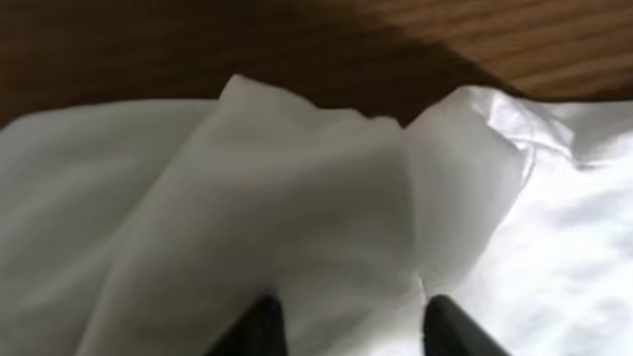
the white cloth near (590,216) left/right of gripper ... right
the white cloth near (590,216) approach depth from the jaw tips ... 44 mm
